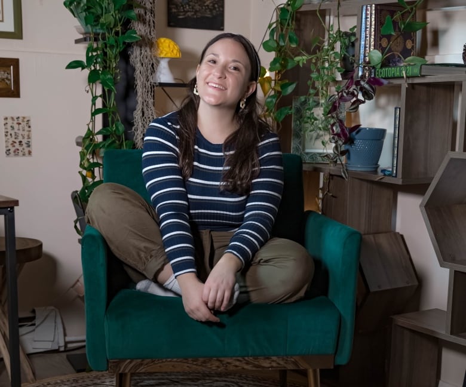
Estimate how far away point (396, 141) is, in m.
2.127
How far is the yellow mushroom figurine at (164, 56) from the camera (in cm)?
266.2
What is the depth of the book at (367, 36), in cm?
219.3
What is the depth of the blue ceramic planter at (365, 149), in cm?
224.4
